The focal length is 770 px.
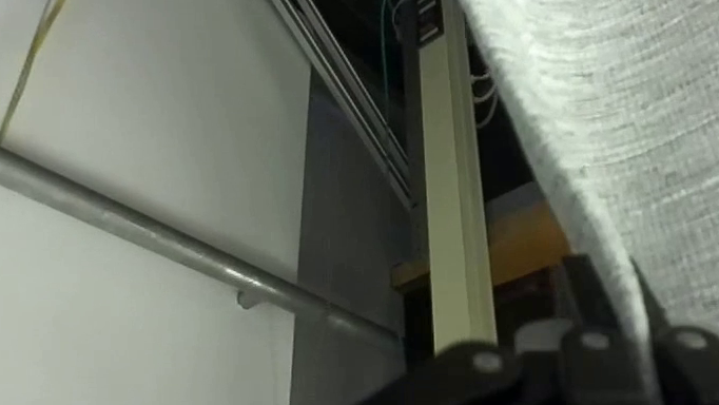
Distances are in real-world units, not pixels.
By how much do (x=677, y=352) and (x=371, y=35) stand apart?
205.7cm

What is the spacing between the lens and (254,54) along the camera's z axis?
1755 millimetres

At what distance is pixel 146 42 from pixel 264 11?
18.03 inches

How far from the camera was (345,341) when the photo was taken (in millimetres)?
1504

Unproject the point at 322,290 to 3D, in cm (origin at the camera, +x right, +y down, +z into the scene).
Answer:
(-6.9, 17.0, 150.6)

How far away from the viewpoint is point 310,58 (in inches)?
75.47

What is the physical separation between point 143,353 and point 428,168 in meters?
0.67

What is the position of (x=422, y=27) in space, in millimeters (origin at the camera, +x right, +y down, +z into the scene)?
(151, -414, 1830)

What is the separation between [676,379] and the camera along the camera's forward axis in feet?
0.37

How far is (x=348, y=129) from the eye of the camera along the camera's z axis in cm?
189.6

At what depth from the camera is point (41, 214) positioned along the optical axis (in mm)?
1123

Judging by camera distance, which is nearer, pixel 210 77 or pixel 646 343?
pixel 646 343

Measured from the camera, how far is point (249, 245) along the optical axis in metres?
1.42

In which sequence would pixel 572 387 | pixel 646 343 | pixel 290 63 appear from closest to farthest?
pixel 572 387 < pixel 646 343 < pixel 290 63

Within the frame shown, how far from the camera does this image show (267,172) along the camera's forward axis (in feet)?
5.15

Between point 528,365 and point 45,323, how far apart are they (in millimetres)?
1040

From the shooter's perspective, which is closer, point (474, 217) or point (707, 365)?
point (707, 365)
